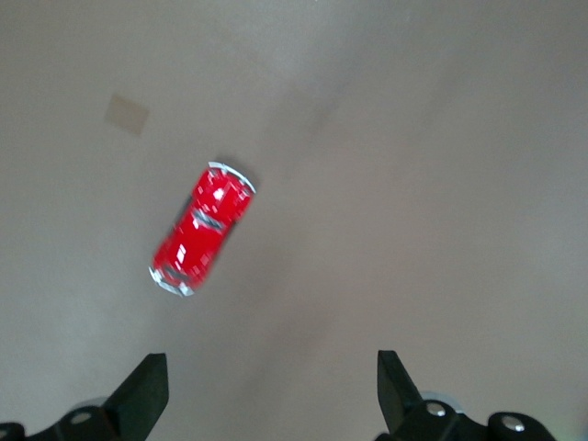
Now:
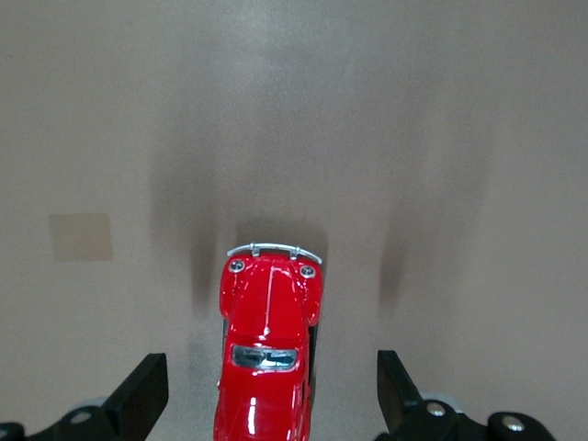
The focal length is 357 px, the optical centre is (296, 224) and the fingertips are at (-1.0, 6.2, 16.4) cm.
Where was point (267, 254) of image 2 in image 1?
[229, 175]
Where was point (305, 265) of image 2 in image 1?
[246, 189]
